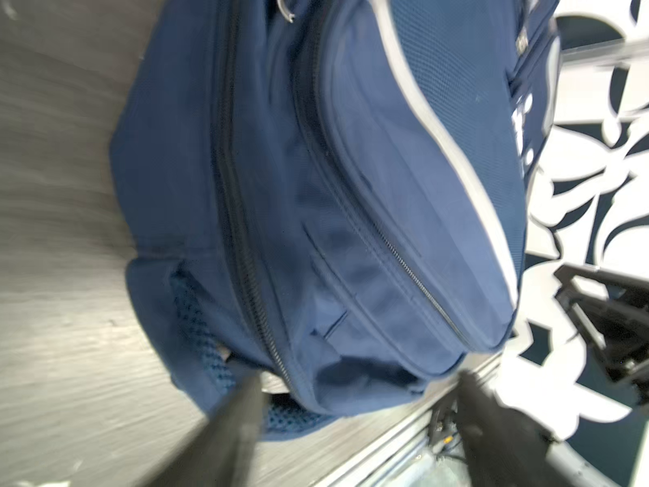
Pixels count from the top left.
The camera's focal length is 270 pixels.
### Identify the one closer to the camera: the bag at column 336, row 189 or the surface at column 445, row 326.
The bag at column 336, row 189.

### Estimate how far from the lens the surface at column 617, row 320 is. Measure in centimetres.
~20.6 cm.

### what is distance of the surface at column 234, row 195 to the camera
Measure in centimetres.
~9.9 cm.

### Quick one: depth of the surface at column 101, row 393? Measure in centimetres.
~14.7 cm.

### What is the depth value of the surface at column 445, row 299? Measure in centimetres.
~13.0 cm.

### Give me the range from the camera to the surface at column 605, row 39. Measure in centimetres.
~54.5 cm.

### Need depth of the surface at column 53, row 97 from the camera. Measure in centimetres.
~11.5 cm.

